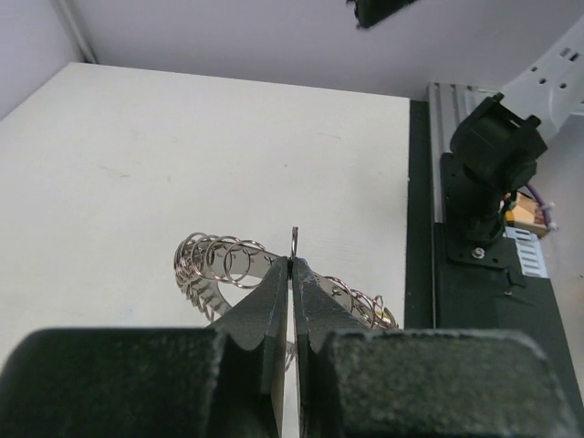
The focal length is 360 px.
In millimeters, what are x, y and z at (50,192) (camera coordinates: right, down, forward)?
(-353, -47, 514)

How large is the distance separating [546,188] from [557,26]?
282mm

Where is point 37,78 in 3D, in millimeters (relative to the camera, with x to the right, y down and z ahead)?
(-495, -281, 684)

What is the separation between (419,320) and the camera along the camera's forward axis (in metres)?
0.393

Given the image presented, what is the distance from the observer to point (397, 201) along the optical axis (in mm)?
499

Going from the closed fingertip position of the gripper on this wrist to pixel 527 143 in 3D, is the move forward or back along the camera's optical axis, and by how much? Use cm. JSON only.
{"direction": "forward", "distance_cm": 20.5}

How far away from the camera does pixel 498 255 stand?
0.431 metres

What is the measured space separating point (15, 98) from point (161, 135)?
30.7 cm

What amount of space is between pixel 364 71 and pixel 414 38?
0.104m

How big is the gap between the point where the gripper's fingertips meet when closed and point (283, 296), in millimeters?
39

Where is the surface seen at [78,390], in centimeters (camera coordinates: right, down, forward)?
(-1.9, 1.4, 3.1)

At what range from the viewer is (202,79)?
2.285 ft

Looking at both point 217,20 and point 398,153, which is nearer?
point 398,153

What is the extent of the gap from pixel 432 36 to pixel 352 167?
0.966 feet

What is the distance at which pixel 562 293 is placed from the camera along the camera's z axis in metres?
0.404

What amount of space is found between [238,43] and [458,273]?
1.898 ft

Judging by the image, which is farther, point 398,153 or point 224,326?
point 398,153

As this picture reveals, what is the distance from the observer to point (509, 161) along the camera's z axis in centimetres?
36.9

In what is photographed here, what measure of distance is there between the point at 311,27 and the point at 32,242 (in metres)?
0.562

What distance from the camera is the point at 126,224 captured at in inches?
18.71

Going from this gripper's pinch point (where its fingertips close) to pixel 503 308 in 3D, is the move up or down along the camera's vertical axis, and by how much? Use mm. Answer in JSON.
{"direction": "down", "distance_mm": 76}

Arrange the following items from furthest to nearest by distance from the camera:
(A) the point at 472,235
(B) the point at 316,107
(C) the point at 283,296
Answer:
(B) the point at 316,107, (A) the point at 472,235, (C) the point at 283,296

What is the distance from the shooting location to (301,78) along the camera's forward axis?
2.370ft

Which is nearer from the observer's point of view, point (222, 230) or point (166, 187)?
point (222, 230)

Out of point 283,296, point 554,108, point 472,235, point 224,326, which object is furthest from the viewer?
point 472,235

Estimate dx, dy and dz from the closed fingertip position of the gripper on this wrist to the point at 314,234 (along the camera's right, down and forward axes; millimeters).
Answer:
(28, -4, 314)

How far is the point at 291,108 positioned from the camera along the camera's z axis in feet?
2.081
